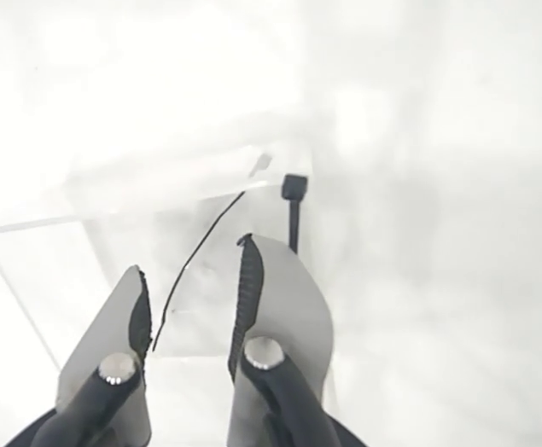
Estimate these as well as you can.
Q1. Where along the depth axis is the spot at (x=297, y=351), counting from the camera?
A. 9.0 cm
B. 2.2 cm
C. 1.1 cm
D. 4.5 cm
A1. A.

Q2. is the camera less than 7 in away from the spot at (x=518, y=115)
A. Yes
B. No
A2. A.

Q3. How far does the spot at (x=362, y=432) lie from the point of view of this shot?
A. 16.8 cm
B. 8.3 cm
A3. A.

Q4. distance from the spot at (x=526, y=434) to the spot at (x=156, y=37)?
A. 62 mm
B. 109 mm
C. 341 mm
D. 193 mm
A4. D.

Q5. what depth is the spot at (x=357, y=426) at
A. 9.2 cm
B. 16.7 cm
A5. B.

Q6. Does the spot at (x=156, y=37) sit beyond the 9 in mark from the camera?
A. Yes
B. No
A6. B.

